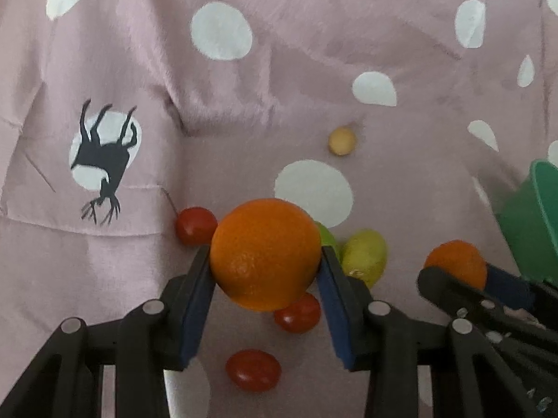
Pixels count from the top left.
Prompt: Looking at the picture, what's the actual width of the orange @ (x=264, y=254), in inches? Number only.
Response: 1.6

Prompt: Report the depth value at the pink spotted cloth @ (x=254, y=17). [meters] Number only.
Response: 0.272

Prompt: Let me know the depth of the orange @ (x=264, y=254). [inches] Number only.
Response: 3.8

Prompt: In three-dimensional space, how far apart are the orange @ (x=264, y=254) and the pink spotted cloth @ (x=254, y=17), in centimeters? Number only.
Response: 26.9

